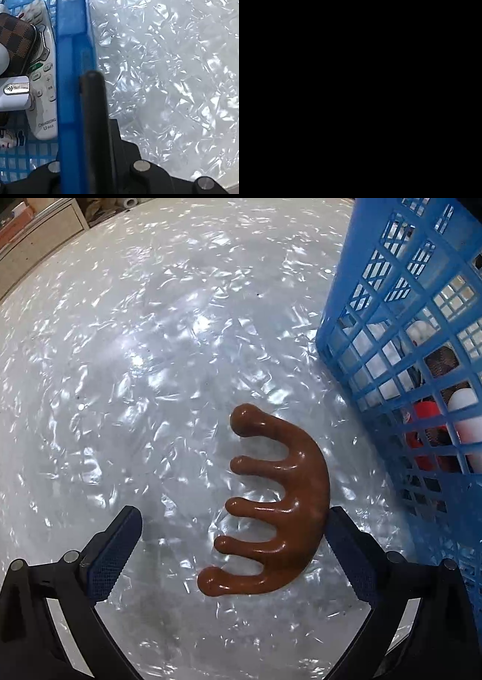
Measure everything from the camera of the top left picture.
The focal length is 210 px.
closer to viewer the white remote @ [44, 79] vs the blue plastic lattice basket @ [73, 10]: blue plastic lattice basket
closer to viewer point [150, 74] vs point [32, 55]: point [32, 55]
closer to viewer point [120, 51] vs point [144, 193]: point [144, 193]
closer to viewer point [191, 186] vs point [23, 148]: point [191, 186]
point [93, 78] camera range (metres): 0.06
range point [120, 51] to the blue plastic lattice basket @ [73, 10] (metres): 0.18
